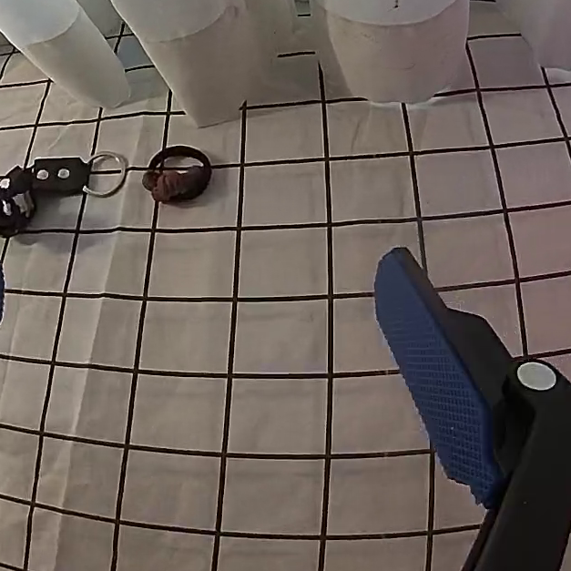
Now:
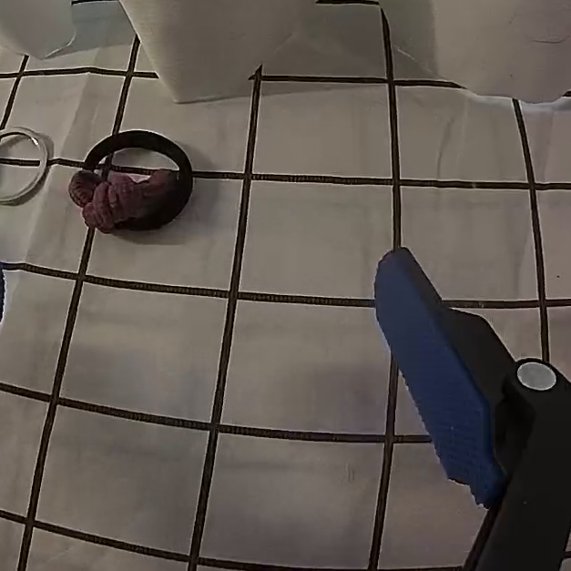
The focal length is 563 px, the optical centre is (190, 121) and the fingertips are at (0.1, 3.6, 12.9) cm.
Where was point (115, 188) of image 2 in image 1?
[168, 178]
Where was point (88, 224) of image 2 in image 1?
[155, 199]
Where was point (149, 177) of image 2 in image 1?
[187, 170]
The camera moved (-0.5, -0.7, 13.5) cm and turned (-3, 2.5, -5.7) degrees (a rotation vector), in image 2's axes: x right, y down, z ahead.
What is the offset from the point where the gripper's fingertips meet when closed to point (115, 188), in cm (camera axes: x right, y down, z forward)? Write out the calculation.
Same point in image 1: (168, 178)
Lens distortion: small
Corrected for the turn = (168, 178) rotated by (3, -2.5, 5.7) degrees = (139, 145)
Parallax in y = 145 - 188 = -43 px
Pixels from centre = 145 - 121 = 24 px
Depth = (focal length * move down - pixels from centre * move ahead) / parallax = (563 * (-0.7) - 24 * 13.5) / (-43) = (-394.1 - 324) / (-43) = -718.1 / (-43) = 16.7 cm
Right of the camera = (x - centre x) * depth / focal length = (115 - 190) * 16.7 / 563 = -2.2 cm
Down from the camera = (y - centre y) * depth / focal length = (188 - 121) * 16.7 / 563 = 2.0 cm
From the fingertips = (right, down, depth) - fingertips = (-2.2, 2.0, 16.7) - (0.1, 3.6, 12.9) = (-2.3, -1.6, 3.8) cm
Is that point where the fingertips would close? no
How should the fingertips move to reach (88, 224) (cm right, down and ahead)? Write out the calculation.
Same point in image 1: (155, 199)
Lens distortion: small
Corrected for the turn = (155, 199) rotated by (3, -2.5, 5.7) degrees = (124, 164)
Parallax in y = 164 - 224 = -60 px
Pixels from centre = 164 - 121 = 43 px
Depth = (focal length * move down - pixels from centre * move ahead) / parallax = (563 * (-0.7) - 43 * 13.5) / (-60) = (-394.1 - 580.5) / (-60) = -974.6 / (-60) = 16.2 cm
Right of the camera = (x - centre x) * depth / focal length = (88 - 190) * 16.2 / 563 = -2.9 cm
Down from the camera = (y - centre y) * depth / focal length = (224 - 121) * 16.2 / 563 = 3.0 cm
From the fingertips = (right, down, depth) - fingertips = (-2.9, 3.0, 16.2) - (0.1, 3.6, 12.9) = (-3.0, -0.6, 3.3) cm
Is that point where the fingertips would close? no
